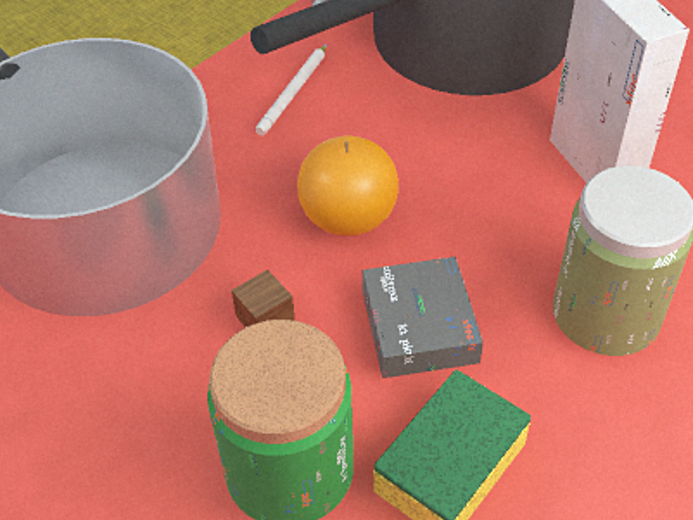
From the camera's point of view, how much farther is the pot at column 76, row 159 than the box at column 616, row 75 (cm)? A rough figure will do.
12

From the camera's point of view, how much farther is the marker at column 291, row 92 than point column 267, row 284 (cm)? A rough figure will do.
18

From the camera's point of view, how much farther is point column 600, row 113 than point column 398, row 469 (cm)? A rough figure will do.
15

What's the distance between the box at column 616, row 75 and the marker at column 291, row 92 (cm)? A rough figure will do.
31

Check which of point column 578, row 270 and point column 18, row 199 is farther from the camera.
point column 18, row 199

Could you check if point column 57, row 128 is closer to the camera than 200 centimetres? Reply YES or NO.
YES

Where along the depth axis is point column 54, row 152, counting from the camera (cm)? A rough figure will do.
86

